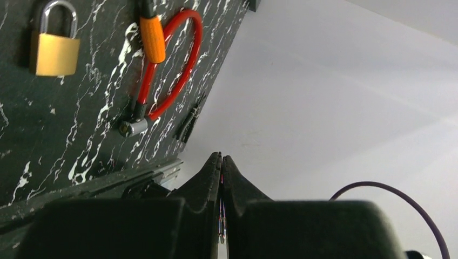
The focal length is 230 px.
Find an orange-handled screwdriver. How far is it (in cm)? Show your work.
Location: (152, 32)
Endpoints: (141, 33), (162, 29)
Apparent size = √((162 − 141)² + (33 − 29)²) = 21 px
Physical size ≈ 2.5 cm
Depth = focal length × physical size ÷ apparent size = 230 × 2.5 ÷ 21 = 27.4 cm
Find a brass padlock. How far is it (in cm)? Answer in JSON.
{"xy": [54, 50], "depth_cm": 17.5}
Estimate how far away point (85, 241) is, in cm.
3.0
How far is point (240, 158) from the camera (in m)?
0.819
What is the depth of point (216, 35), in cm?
58.2
